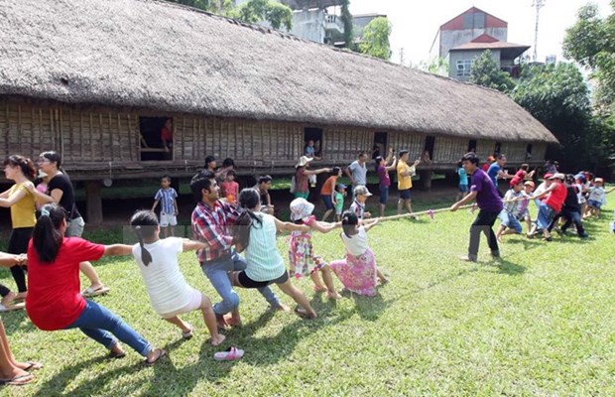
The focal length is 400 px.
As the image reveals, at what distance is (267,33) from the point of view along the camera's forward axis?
13.5m

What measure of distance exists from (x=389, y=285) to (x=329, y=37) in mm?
41271

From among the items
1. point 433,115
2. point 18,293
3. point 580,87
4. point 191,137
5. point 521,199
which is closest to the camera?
point 18,293

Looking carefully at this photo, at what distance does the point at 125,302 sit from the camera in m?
4.67

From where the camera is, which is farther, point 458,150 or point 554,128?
point 554,128

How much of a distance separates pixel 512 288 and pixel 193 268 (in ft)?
14.7

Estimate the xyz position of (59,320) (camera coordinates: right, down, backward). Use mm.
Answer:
(-1872, 915, -2977)

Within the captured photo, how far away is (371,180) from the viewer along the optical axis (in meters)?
19.5

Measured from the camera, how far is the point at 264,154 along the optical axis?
10656 mm

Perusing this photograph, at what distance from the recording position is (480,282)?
5508 mm

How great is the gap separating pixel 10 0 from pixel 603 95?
29.0 metres

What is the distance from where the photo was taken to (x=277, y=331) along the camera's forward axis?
3994 mm

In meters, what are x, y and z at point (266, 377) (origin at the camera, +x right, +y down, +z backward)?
(-0.34, 1.47, -3.24)

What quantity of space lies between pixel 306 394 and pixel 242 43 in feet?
35.8

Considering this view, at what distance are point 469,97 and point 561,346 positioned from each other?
17.0 metres

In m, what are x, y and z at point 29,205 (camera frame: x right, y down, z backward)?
(-3.14, 0.08, -4.46)

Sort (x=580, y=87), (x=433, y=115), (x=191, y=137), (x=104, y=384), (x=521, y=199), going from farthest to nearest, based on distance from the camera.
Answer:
(x=580, y=87) → (x=433, y=115) → (x=191, y=137) → (x=521, y=199) → (x=104, y=384)

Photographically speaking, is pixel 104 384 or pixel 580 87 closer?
pixel 104 384

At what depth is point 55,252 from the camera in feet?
9.43

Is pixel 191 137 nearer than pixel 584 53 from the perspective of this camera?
Yes

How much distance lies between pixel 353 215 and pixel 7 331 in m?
3.75

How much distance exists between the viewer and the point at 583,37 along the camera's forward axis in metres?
25.2

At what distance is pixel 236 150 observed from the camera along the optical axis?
10133mm
